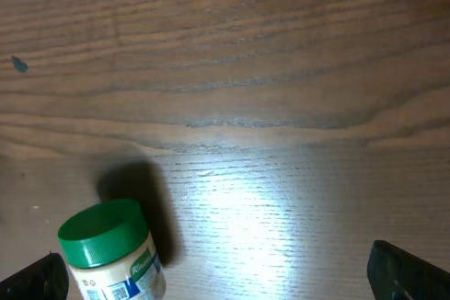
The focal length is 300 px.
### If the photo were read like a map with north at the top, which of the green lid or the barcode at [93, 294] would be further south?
The barcode.

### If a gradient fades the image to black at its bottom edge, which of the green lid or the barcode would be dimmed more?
The barcode.

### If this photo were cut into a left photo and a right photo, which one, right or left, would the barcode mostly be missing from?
Right.

